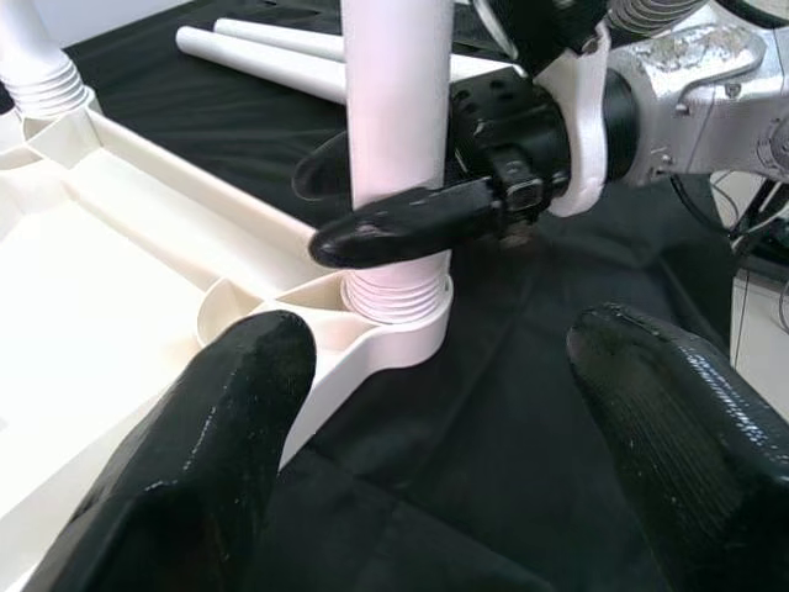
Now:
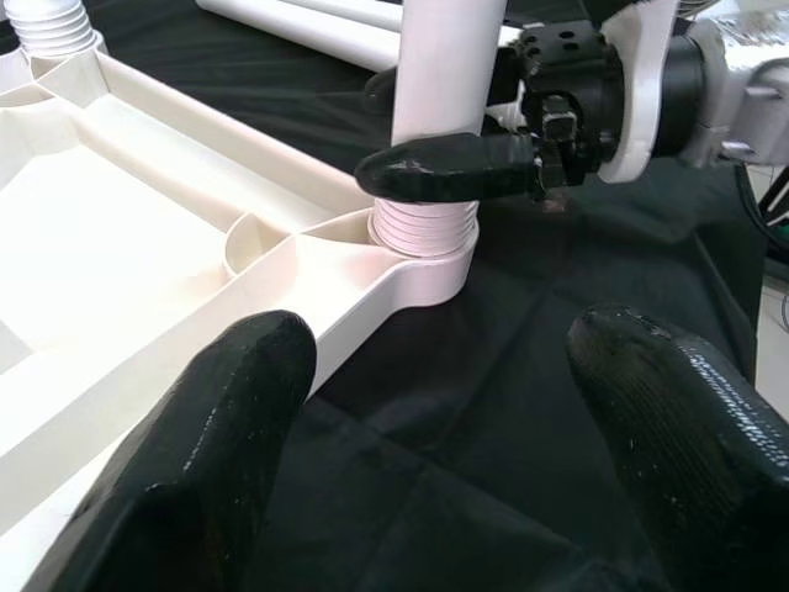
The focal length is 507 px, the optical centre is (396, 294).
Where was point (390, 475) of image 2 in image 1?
[367, 516]
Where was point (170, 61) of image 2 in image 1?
[154, 107]
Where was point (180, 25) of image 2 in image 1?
[163, 70]
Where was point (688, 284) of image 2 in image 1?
[656, 309]
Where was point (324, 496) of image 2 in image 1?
[304, 540]
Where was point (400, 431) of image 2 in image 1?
[376, 471]
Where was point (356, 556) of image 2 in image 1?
out of view
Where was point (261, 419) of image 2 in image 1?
on the gripper
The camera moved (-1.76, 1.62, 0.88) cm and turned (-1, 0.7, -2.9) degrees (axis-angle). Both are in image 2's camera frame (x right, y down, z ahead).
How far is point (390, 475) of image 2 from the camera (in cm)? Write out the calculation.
Same point in image 1: (367, 516)
Lens distortion: small
With the camera's turn undone = (367, 516) rotated by (1, -0.7, 2.9) degrees = (350, 504)
Disparity in x = 350 - 390 = -40 px
Pixels from centre = 350 - 396 = -46 px
Depth = (focal length * move right - pixels from centre * move ahead) / disparity = (507 * (-1.76) - (-46) * 0.88) / (-40) = (-892.32 - (-40.48)) / (-40) = -851.84 / (-40) = 21.3 cm
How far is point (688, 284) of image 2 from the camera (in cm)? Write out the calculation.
Same point in image 1: (656, 309)
Lens distortion: small
With the camera's turn undone = (656, 309) rotated by (1, -0.7, 2.9) degrees = (647, 313)
Disparity in x = 647 - 688 = -41 px
Pixels from centre = 647 - 396 = 251 px
Depth = (focal length * move right - pixels from centre * move ahead) / disparity = (507 * (-1.76) - 251 * 0.88) / (-41) = (-892.32 - 220.88) / (-41) = -1113.2 / (-41) = 27.2 cm
